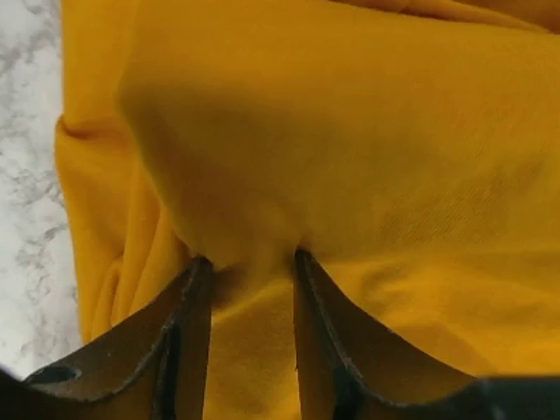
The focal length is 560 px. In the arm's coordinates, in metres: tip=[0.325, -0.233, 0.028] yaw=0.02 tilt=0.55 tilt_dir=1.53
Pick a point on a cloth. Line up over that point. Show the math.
Cloth: at (413, 70)
Spot straight below the gripper: (250, 270)
Offset right in the picture ≈ 0.039 m
Offset up in the picture ≈ 0.052 m
Picture right, in the arm's axes = (cos(yaw), sin(yaw)) = (cos(0.02), sin(0.02)) = (1.000, 0.020)
Picture up, in the arm's axes = (-sin(yaw), cos(yaw)) = (-0.020, 1.000)
Move = offset right × picture right + offset up × picture up = 0.039 × (1.000, 0.020) + 0.052 × (-0.020, 1.000) = (0.038, 0.053) m
Target = tip + move = (0.325, -0.233) + (0.038, 0.053) = (0.363, -0.180) m
Length of the move = √(0.038² + 0.053²) = 0.065 m
Lined up before moving (within 0.02 m)? 0.065 ≥ 0.02, so no
